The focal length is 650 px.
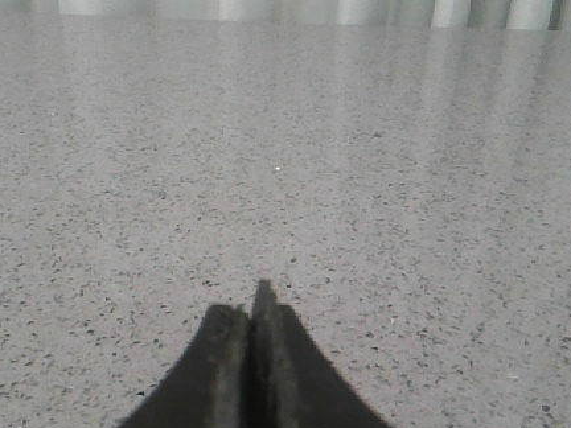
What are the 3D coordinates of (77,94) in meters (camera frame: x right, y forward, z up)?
(-0.150, 0.459, 0.086)

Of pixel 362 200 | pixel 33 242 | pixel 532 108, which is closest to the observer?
pixel 33 242

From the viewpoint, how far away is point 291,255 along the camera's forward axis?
281 millimetres

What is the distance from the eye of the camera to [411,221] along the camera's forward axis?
0.314 m

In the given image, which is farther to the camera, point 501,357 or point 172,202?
point 172,202

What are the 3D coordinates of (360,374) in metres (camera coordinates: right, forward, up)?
(0.025, 0.217, -0.053)

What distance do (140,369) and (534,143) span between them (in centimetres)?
30.3

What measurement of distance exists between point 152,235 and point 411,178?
0.150 m

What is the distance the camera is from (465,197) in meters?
0.341

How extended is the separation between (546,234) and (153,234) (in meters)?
0.182

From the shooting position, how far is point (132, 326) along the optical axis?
23.1 cm

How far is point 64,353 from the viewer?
0.217 metres

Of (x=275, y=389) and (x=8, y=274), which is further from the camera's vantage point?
(x=8, y=274)

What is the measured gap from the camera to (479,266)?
11.12 inches

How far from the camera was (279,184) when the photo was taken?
0.344 metres

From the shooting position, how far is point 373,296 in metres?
0.258

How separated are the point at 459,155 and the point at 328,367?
1.039ft

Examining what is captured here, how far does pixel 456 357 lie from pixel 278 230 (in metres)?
0.103

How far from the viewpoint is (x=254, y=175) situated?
35.3cm

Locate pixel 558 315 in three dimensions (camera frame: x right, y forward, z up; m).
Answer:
(0.103, 0.254, -0.038)

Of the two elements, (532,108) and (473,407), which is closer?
(473,407)

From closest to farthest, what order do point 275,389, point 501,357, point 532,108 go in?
point 275,389 < point 501,357 < point 532,108

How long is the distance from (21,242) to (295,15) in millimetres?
528
